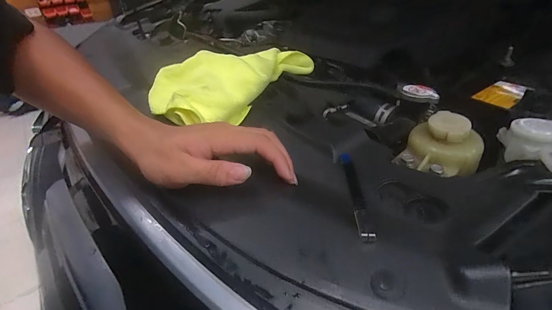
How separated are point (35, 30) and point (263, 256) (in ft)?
1.183

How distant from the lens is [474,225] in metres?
0.230

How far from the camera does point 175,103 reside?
0.391 metres

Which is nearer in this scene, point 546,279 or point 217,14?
point 546,279

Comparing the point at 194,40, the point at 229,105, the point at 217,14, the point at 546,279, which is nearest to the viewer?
the point at 546,279

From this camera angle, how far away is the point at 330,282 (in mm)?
203

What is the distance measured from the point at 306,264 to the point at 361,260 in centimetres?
3.8

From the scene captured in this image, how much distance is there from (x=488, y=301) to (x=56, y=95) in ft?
1.410

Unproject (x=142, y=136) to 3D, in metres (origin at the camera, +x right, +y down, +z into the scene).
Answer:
(-0.133, -0.019, 0.306)

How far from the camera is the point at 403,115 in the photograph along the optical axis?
16.38 inches

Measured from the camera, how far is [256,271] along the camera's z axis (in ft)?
0.731

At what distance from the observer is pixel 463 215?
244 mm

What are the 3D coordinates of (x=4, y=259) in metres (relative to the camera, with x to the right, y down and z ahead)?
(-1.436, 0.555, 1.630)

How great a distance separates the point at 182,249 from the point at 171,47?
0.653 meters

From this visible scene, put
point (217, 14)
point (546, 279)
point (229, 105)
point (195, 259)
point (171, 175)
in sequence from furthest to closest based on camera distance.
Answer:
point (217, 14), point (229, 105), point (171, 175), point (195, 259), point (546, 279)

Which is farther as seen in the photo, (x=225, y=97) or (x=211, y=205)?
(x=225, y=97)

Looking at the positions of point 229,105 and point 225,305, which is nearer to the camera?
point 225,305

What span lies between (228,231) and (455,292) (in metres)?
0.163

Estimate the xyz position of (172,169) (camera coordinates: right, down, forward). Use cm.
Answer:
(-9.1, 1.3, 27.2)

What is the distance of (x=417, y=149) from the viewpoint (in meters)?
0.336

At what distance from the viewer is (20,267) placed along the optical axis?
1619 millimetres

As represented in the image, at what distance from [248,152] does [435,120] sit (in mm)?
207

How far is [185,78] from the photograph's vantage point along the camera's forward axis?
456 millimetres
